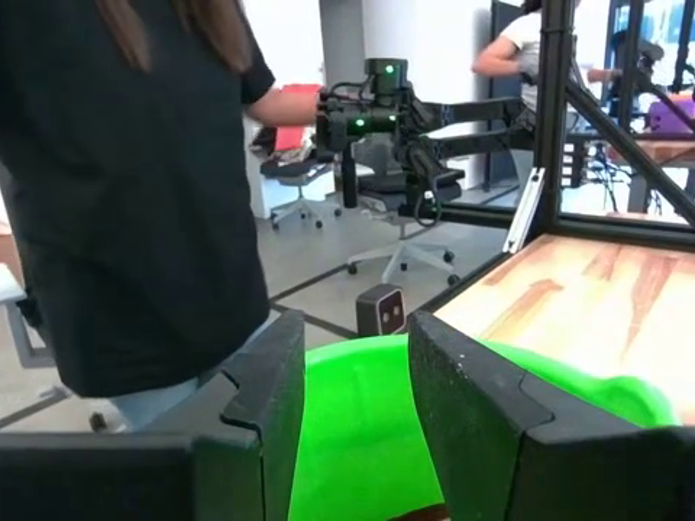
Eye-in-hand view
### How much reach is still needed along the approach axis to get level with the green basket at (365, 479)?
3.1 in

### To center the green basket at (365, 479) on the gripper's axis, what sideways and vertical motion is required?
right: 0.4 in; down: 4.8 in

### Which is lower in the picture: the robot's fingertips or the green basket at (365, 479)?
the green basket at (365, 479)

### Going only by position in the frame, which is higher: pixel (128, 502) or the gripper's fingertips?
the gripper's fingertips

